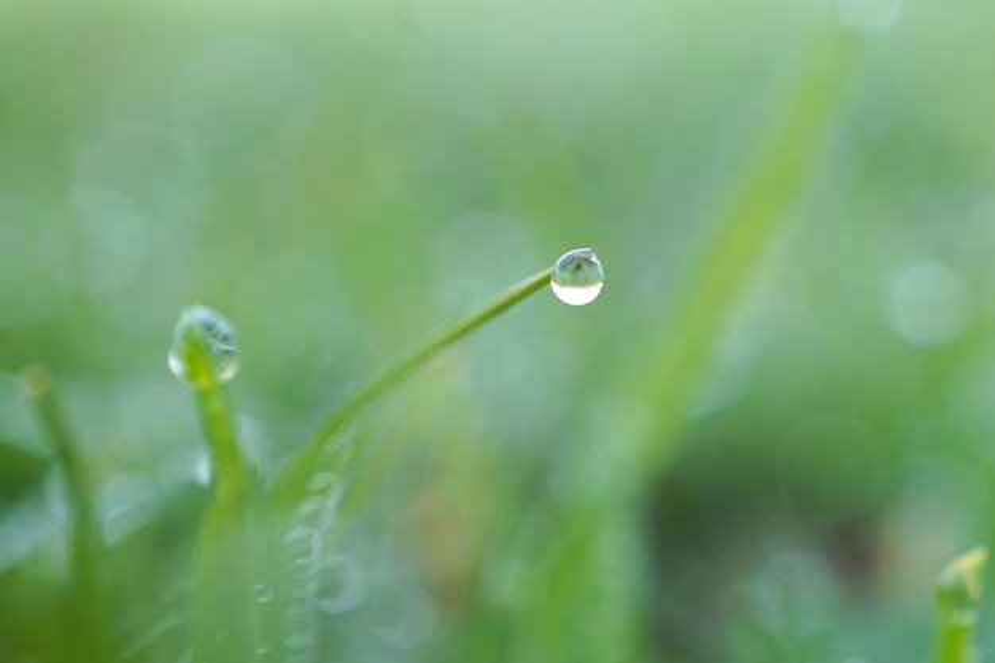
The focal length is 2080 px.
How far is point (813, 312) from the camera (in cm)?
13.3
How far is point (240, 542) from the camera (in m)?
0.07
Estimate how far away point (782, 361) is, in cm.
12.4
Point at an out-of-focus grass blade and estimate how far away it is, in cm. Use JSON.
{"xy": [739, 242], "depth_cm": 10.2}
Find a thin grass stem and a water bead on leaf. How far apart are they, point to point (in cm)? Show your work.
Thin grass stem: at (396, 379), depth ≈ 7.0 cm
Water bead on leaf: at (204, 348), depth ≈ 6.9 cm
Offset across the image ≈ 0.6 cm
Depth offset = 7.0 - 6.9 = 0.1 cm
Total distance = √(offset across the image² + depth offset²) = √(0.6² + 0.1²) = 0.6 cm
